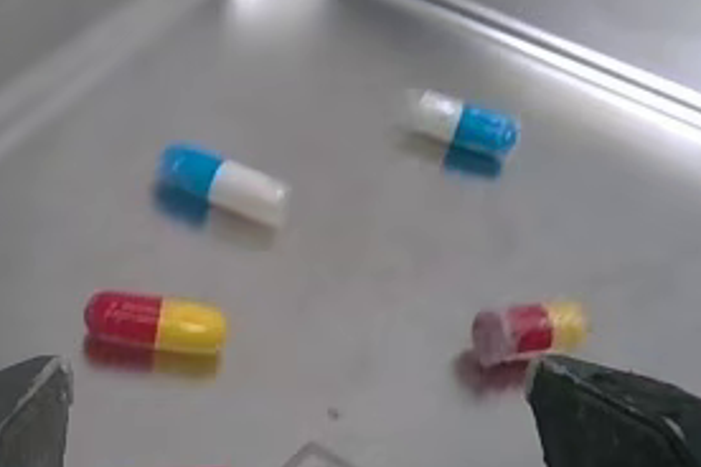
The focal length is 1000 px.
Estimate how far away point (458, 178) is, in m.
0.182
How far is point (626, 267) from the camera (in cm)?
17.2
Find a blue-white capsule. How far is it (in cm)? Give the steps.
Position in the image: (460, 125)
Edge pixels: (406, 106), (514, 142)
Apparent size = sqrt((514 - 406)^2 + (142 - 106)^2) = 114 px
Real size: about 2.1 cm
Distance from the camera = focal length * real size / apparent size = 1000 * 2.1 / 114 = 18.4 cm
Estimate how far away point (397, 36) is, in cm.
21.2
